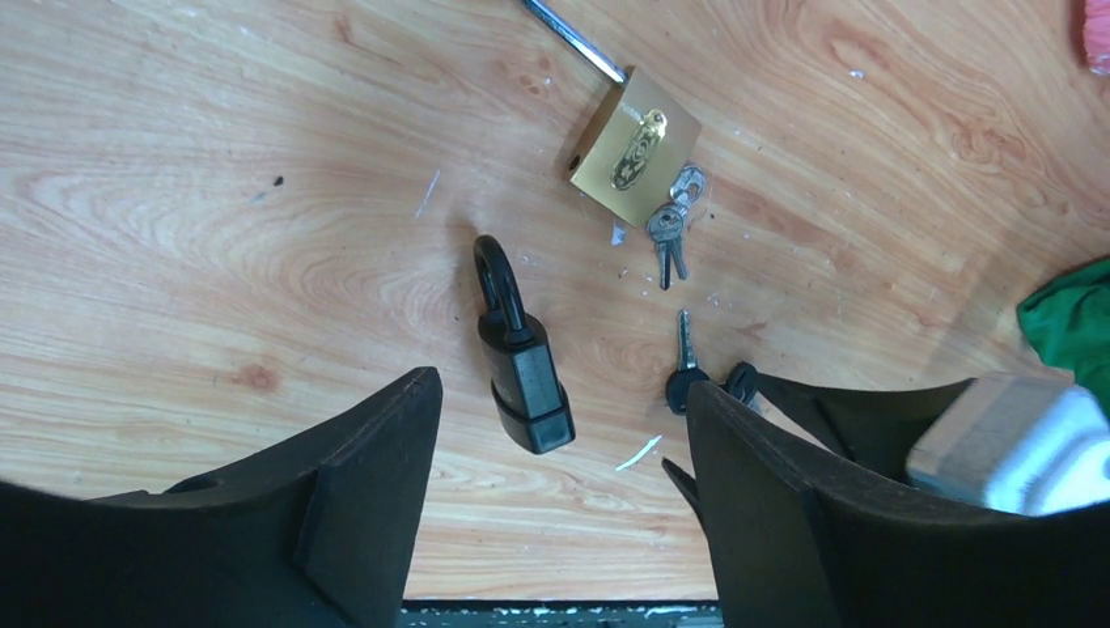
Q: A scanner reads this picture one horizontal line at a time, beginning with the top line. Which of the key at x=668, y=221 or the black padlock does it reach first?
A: the key
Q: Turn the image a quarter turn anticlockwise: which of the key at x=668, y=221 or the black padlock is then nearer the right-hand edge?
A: the black padlock
